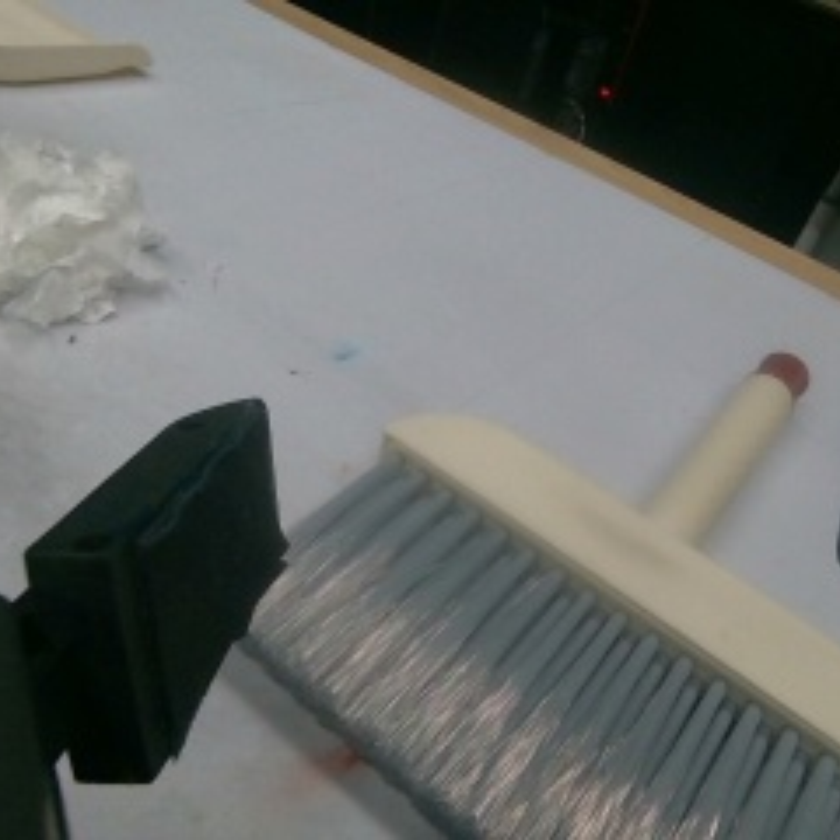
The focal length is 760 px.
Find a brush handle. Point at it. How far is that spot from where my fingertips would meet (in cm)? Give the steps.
Where the fingertips would meet: at (558, 478), depth ≈ 11.2 cm
Brush handle: at (729, 446), depth ≈ 27.7 cm
Ahead = object depth − fingertip depth = 27.7 − 11.2 = 16.5 cm
Right of the fingertips ≈ 7.6 cm
Down from the fingertips ≈ 0.1 cm
Straight-line distance = √(ahead² + right² + down²) = √(16.5² + 7.6² + 0.1²) = 18.2 cm
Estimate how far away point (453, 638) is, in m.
0.184
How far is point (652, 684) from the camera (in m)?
0.187
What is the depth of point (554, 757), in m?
0.167
